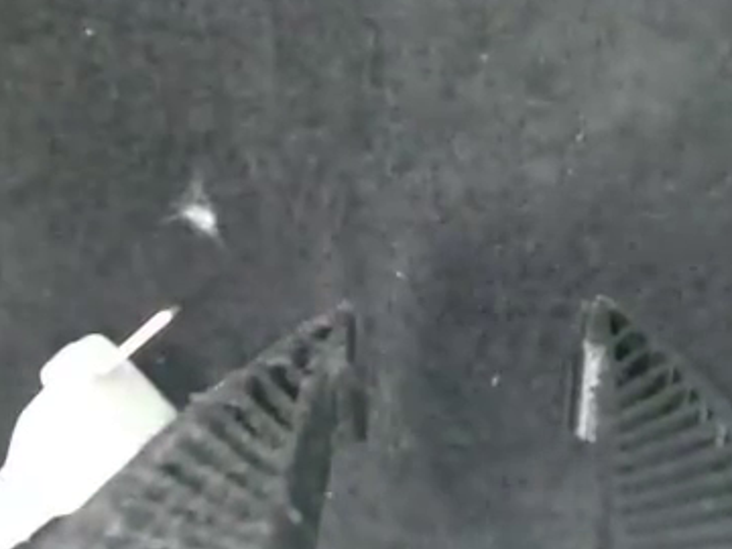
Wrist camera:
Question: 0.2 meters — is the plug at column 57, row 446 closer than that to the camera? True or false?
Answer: True

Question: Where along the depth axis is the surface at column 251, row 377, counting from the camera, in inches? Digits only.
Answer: 4.4

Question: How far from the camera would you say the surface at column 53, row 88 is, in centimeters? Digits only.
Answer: 13.7

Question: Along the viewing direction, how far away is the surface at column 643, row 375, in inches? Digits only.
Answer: 4.3

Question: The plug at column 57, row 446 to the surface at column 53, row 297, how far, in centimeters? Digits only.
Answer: 2.2

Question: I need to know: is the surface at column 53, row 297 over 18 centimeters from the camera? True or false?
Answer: False

